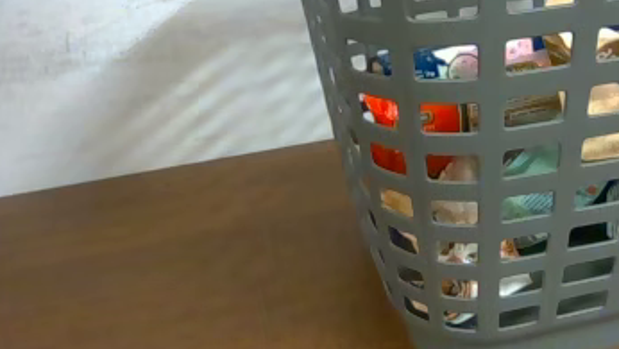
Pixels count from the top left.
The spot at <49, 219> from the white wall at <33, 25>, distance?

Approximately 17.5 cm.

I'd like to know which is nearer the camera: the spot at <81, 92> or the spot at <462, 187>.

The spot at <462, 187>.

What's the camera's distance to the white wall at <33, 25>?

Approximately 55.4 cm.

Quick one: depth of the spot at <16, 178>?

Approximately 62.1 cm.

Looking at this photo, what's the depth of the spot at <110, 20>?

Approximately 55.7 cm.

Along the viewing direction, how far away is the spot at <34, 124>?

Approximately 59.7 cm.

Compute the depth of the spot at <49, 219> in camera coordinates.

Approximately 56.7 cm.

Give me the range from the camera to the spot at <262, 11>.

Approximately 56.5 cm.

